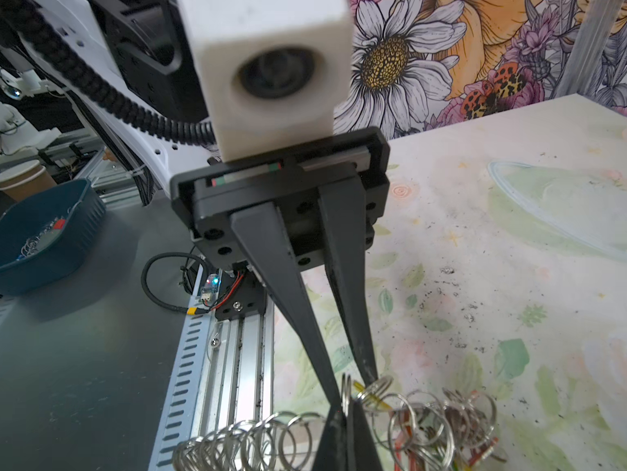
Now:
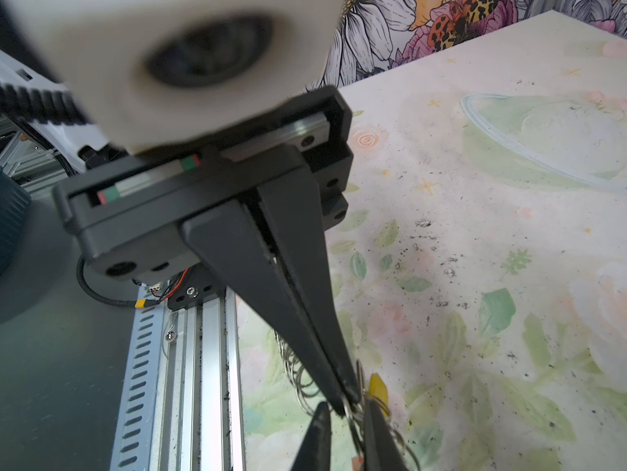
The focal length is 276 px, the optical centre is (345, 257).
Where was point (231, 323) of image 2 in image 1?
[268, 338]
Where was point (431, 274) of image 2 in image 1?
[452, 317]
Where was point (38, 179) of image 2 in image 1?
[113, 193]
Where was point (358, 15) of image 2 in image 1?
[401, 86]
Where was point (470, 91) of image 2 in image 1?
[497, 157]
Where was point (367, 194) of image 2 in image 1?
[397, 238]
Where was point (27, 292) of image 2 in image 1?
[96, 288]
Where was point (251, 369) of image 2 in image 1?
[283, 381]
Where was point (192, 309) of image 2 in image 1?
[235, 322]
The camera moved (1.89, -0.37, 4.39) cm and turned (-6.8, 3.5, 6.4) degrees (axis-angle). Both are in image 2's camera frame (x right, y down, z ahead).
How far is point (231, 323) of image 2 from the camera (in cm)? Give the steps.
In image 1: (268, 338)
Lens distortion: small
With the camera's turn undone = (268, 338) rotated by (6.8, -3.5, -6.4) degrees = (260, 313)
Shift in x = 260 − 231 = 29 px
Pixels from centre = 260 − 345 = -85 px
Depth = (focal length × move right − pixels from centre × move ahead) ÷ shift = (276 × 1.89 − (-85) × 4.39) ÷ 29 = (521.64 − (-373.15)) ÷ 29 = 894.79 ÷ 29 = 30.9 cm
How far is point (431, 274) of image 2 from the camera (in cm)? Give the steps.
In image 1: (452, 317)
Lens distortion: small
With the camera's turn undone = (452, 317) rotated by (6.8, -3.5, -6.4) degrees = (436, 272)
Shift in x = 436 − 431 = 5 px, too small to triangulate
Estimated depth ≈ 30.1 cm
